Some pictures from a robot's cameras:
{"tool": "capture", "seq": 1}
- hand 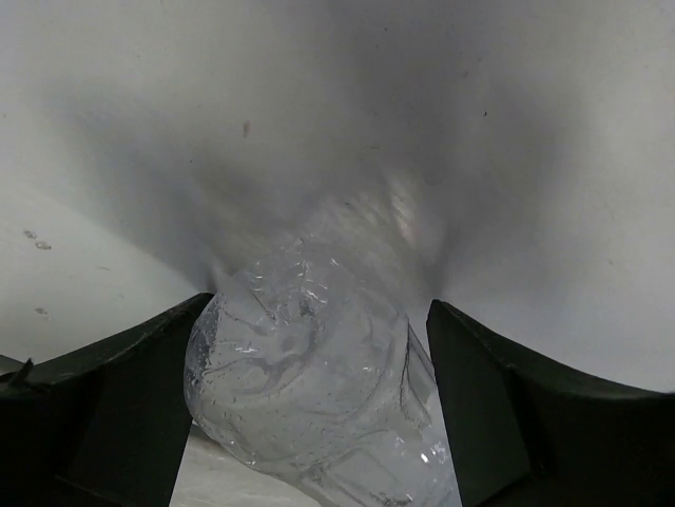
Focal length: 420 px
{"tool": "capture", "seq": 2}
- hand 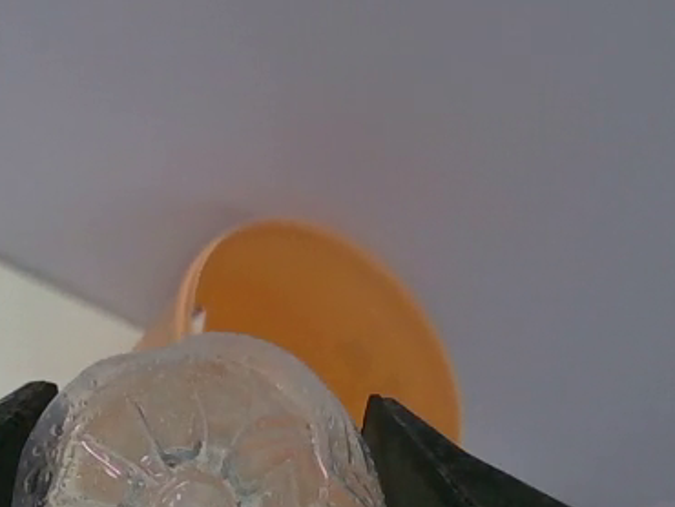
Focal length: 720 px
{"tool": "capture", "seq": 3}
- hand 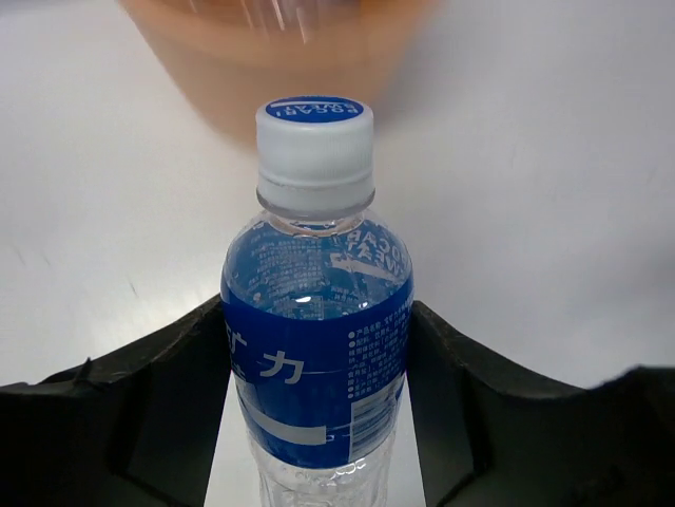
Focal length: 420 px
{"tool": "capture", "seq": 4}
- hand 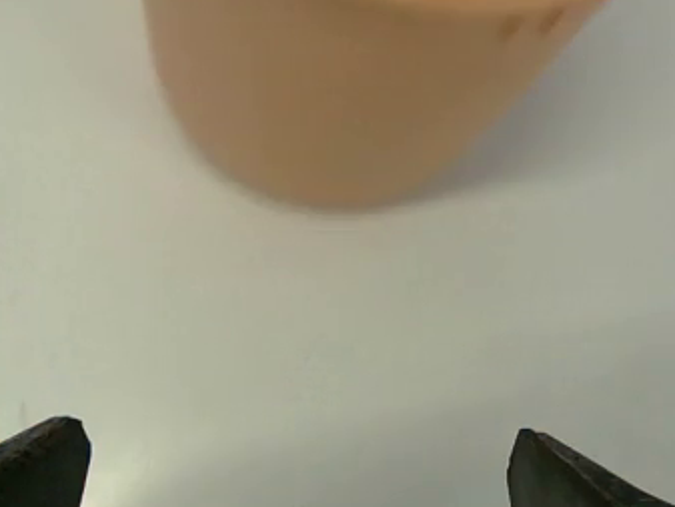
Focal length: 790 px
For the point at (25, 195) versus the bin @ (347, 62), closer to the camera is the bin @ (347, 62).
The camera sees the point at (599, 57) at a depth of 0.575 m.
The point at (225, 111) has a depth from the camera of 0.380 m.
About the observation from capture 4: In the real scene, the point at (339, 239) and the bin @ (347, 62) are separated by 0.195 m, point to point.
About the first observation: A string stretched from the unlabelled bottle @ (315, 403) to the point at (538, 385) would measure 0.101 m.
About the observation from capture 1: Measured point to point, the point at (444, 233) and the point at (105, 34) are 0.100 m apart.
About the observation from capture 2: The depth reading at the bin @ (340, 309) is 0.596 m.
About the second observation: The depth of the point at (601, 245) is 0.588 m.
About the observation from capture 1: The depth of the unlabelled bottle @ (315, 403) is 0.157 m.
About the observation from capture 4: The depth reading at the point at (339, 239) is 0.490 m.
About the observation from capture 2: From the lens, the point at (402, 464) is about 0.112 m away.
